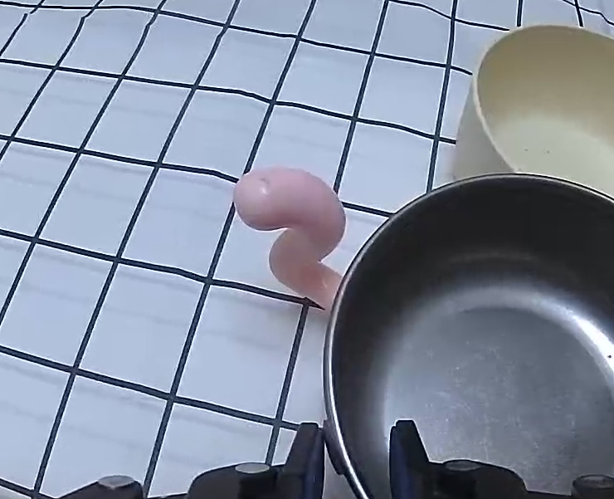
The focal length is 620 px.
how far away is the surface at x=495, y=52 from the camera in this shot
=> 23.4 cm.
How far from the camera would you say the surface at x=583, y=31 is?
=> 24.3 cm.
How far is the surface at x=434, y=309 from where the picture was taken?
=> 17.3 cm.
Where along the depth axis is the surface at x=550, y=232, counting from the camera?
=> 17.6 cm.
When you look at this photo, can you tell me which of the two, the surface at x=222, y=125 or the surface at x=448, y=295, is positioned farther away from the camera that took it?
=> The surface at x=222, y=125.
